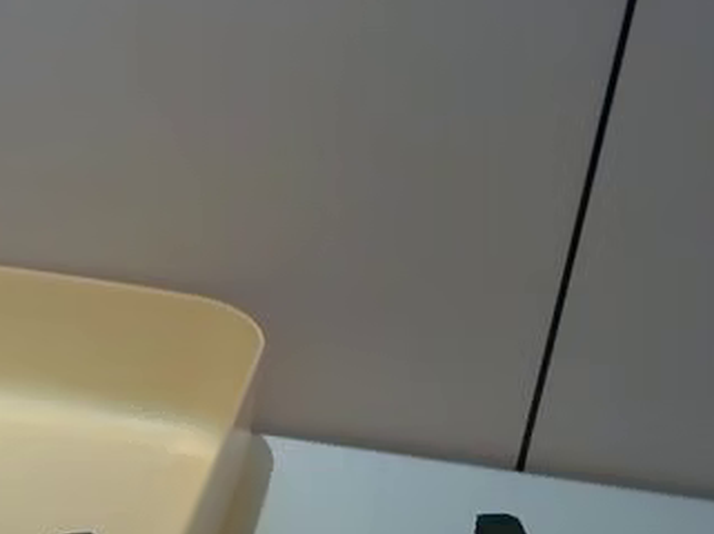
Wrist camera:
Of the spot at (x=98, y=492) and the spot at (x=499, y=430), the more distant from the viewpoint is the spot at (x=499, y=430).
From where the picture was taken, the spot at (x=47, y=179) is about 18.5 inches away.
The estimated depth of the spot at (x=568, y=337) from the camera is 19.3 inches.
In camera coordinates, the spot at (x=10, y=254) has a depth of 19.1 inches.
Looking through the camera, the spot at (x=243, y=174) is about 18.3 inches away.
